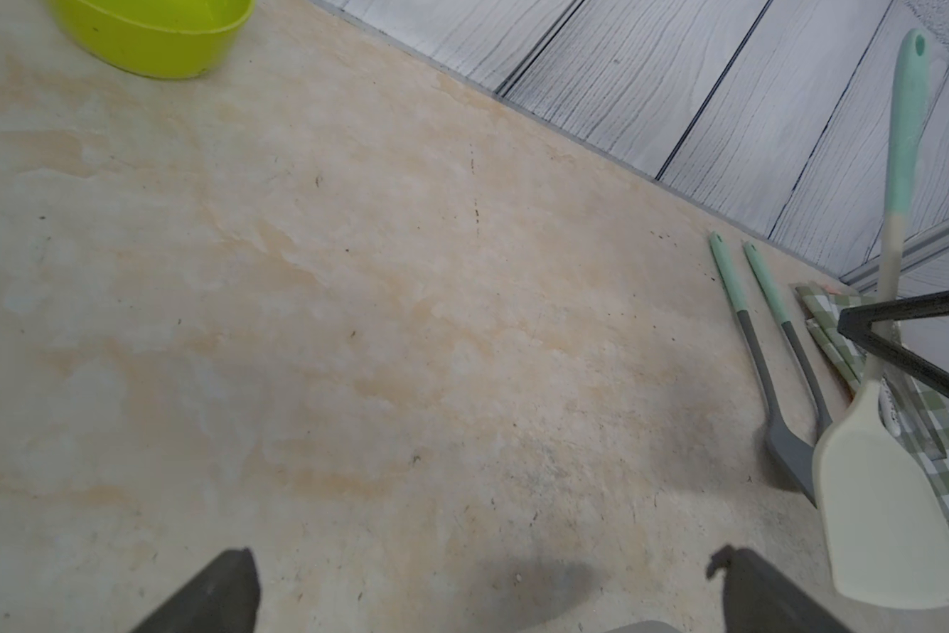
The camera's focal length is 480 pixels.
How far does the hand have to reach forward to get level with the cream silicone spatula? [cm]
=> I'd say 11.4 cm.
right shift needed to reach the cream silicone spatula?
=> Yep
